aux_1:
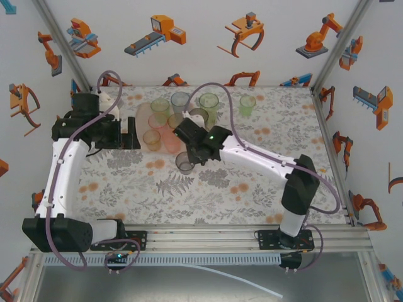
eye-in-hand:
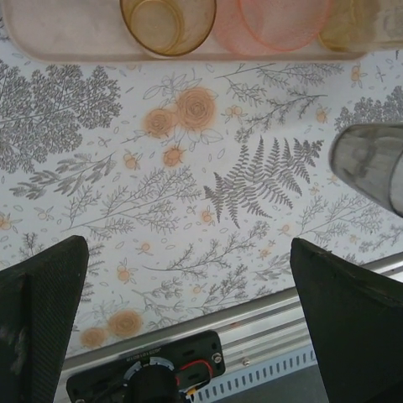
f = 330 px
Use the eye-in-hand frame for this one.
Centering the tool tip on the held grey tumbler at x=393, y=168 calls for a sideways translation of 15 centimeters to the right.
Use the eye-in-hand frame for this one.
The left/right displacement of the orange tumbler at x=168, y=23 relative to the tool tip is 2 centimeters to the left.
